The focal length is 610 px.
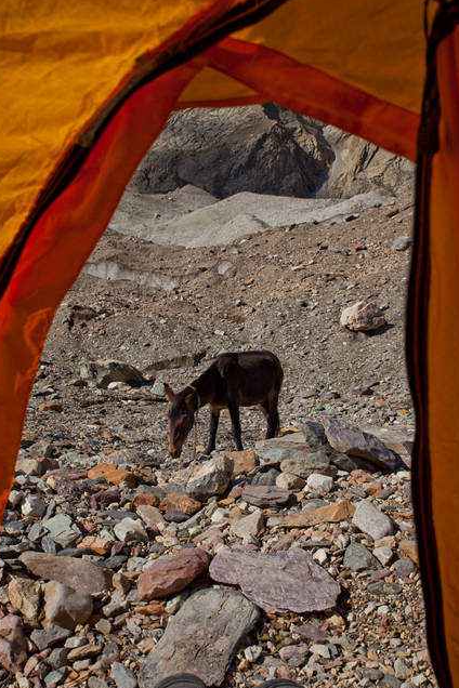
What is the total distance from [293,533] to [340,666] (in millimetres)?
1031

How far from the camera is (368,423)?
7.75m

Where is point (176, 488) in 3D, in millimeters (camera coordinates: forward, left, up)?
(4447, 387, -1065)

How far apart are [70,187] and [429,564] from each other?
1.40 meters

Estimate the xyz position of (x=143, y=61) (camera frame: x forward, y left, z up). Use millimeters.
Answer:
(1401, 193, 632)

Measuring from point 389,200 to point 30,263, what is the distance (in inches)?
760

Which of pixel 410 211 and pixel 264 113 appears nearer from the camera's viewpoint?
pixel 410 211

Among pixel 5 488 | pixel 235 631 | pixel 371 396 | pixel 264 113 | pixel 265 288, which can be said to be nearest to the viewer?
pixel 5 488

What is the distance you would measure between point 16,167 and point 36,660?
6.76 feet

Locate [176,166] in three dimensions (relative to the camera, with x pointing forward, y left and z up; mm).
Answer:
(33067, 2803, 9455)

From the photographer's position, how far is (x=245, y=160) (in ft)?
109

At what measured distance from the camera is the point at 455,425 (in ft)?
5.22

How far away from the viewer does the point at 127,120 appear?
1581mm

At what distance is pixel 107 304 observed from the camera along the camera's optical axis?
47.9ft

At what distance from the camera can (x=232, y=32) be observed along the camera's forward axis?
1.44 metres

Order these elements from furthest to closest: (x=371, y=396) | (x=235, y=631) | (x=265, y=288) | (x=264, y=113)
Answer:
1. (x=264, y=113)
2. (x=265, y=288)
3. (x=371, y=396)
4. (x=235, y=631)

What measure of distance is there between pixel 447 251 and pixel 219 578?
2.13 metres

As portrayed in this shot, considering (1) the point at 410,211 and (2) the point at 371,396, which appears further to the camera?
(1) the point at 410,211

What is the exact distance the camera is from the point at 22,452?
18.1 ft

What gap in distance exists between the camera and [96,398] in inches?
372

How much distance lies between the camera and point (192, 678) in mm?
2341

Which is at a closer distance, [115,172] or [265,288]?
[115,172]

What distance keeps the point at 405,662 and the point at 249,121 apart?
3435cm
